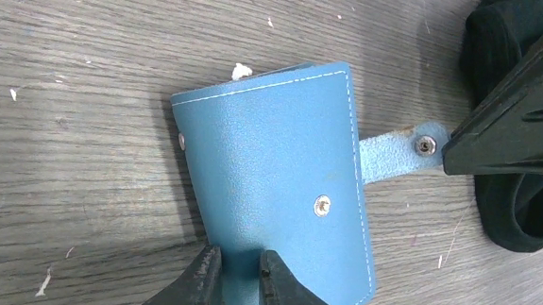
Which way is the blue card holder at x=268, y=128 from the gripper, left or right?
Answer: Right.
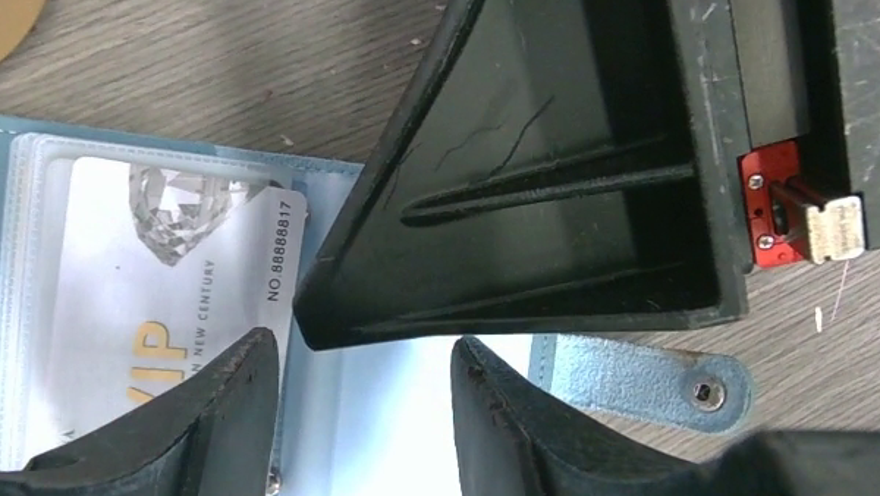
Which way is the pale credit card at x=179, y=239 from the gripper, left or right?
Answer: Left.
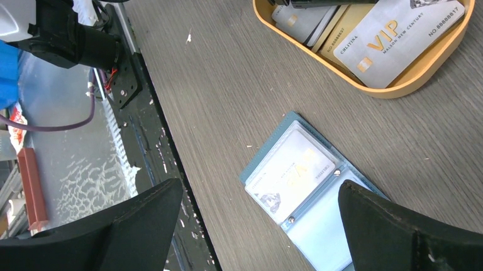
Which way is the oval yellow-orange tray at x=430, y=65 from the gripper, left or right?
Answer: Right.
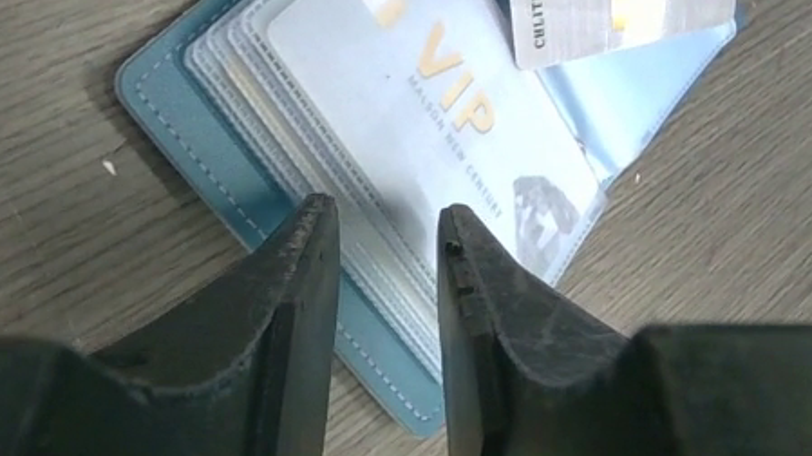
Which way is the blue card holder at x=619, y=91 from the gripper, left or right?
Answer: Right.
